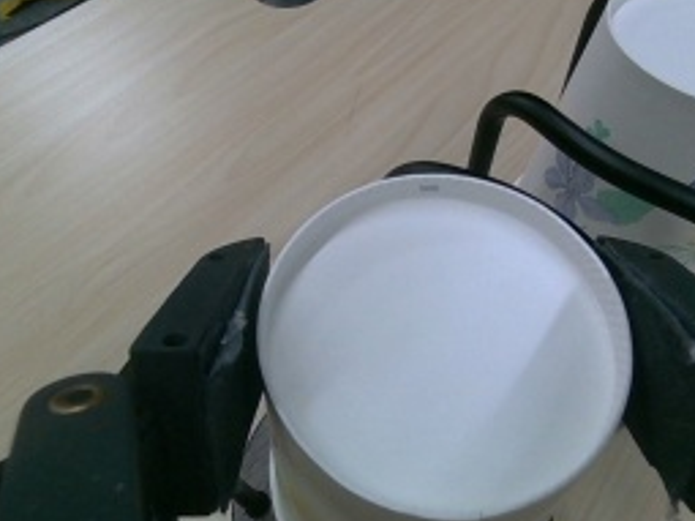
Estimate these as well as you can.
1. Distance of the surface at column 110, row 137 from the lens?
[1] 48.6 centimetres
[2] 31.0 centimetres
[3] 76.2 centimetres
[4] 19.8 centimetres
[2]
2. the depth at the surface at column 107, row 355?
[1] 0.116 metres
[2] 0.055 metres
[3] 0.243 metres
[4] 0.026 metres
[3]
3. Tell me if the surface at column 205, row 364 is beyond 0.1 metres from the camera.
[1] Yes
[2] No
[2]
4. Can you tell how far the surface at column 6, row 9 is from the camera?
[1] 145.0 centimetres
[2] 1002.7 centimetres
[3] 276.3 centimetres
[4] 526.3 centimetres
[1]
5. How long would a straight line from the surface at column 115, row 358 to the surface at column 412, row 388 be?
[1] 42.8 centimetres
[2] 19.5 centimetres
[2]
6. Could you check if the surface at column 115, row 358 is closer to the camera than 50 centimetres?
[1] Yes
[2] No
[1]
